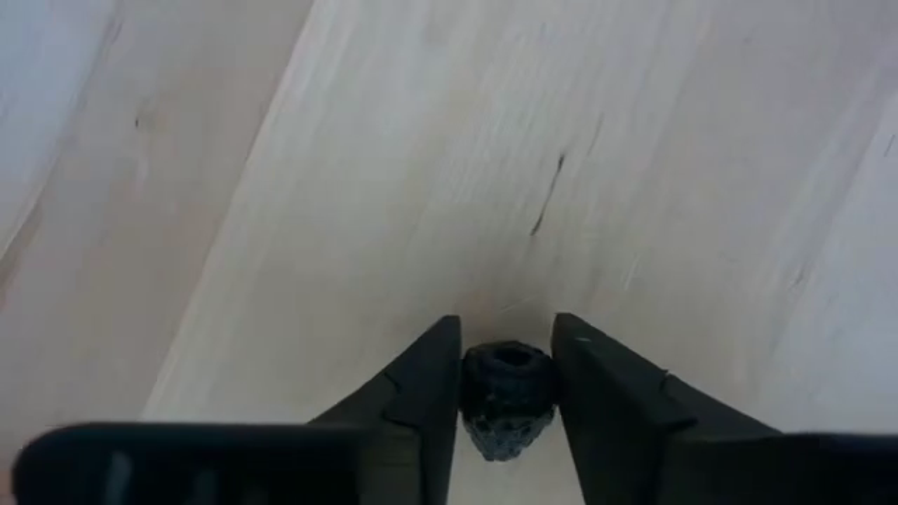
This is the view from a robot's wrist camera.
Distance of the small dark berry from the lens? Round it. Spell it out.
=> Nine centimetres.
